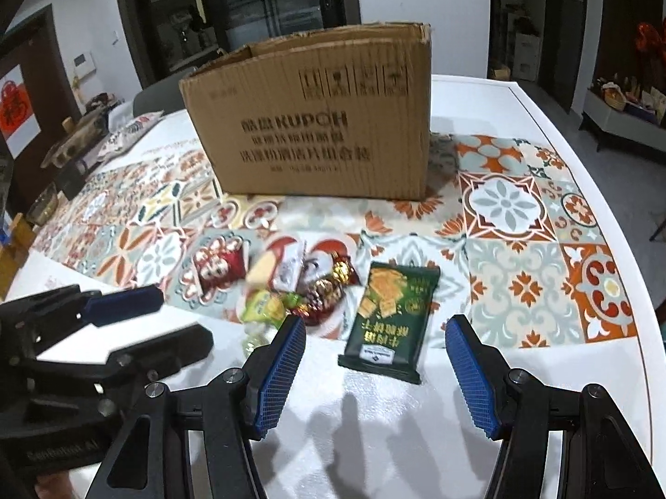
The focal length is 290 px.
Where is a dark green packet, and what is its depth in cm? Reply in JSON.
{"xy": [385, 342], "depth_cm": 17.0}
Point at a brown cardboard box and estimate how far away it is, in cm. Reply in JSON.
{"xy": [326, 112], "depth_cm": 20.8}
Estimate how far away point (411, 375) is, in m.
0.16
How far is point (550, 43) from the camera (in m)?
2.11
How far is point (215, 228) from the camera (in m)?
0.27
